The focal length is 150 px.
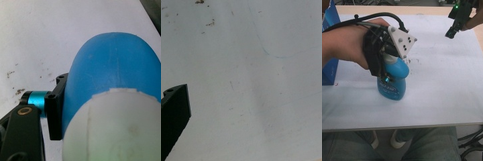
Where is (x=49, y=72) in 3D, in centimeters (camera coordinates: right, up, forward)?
(-4.9, 1.3, 24.1)

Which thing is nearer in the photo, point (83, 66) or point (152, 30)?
point (83, 66)

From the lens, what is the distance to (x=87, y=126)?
0.061 metres

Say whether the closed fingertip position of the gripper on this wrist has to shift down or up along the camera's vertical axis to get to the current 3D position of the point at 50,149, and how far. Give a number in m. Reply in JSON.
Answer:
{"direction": "down", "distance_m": 0.099}

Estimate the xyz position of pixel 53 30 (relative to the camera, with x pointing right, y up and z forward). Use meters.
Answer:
(-0.042, 0.082, 0.245)

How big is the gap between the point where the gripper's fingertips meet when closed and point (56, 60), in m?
0.149

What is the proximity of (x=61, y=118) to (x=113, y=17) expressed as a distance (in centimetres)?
19.9

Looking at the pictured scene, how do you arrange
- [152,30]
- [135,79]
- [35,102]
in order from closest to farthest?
1. [135,79]
2. [35,102]
3. [152,30]

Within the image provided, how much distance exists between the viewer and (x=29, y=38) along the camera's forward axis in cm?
25.0

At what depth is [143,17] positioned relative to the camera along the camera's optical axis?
226 millimetres

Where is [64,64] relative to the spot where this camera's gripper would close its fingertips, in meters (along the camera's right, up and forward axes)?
(-0.048, 0.034, 0.127)

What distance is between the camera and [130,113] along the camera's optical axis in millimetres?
60

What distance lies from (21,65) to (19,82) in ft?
0.093

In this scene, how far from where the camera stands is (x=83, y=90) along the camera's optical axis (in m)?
0.083

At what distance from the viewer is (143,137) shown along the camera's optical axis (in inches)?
2.11

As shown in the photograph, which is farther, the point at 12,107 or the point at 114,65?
the point at 12,107

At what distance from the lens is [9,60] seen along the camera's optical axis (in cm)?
25.2

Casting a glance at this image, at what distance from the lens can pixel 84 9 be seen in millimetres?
241

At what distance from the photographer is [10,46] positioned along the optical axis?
0.833 ft

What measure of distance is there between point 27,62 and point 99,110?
21.1 centimetres

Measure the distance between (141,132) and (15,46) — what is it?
0.248m

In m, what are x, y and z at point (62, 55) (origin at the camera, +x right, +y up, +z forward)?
(-0.029, 0.040, 0.240)

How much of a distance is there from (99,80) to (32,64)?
0.619 feet

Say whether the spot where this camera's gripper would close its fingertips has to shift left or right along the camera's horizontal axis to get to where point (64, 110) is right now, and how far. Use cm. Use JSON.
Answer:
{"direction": "left", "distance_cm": 3.3}

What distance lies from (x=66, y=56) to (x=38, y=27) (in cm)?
6.8

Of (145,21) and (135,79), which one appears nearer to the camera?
(135,79)

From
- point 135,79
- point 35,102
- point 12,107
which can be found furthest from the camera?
point 12,107
